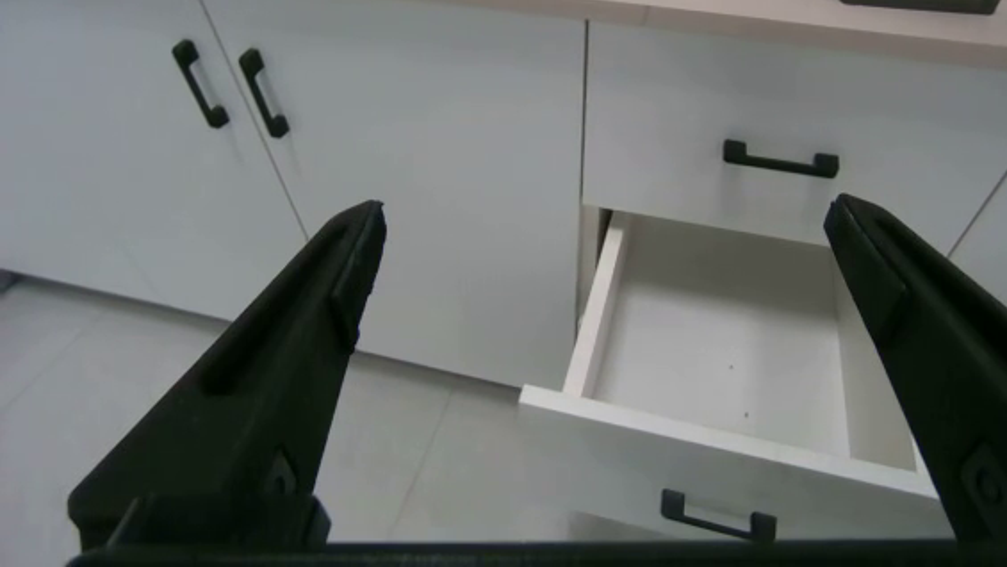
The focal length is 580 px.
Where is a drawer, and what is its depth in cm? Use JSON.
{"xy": [924, 127], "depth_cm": 48.1}
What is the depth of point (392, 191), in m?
0.68
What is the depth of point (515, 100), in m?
0.56
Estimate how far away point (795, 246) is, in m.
0.81
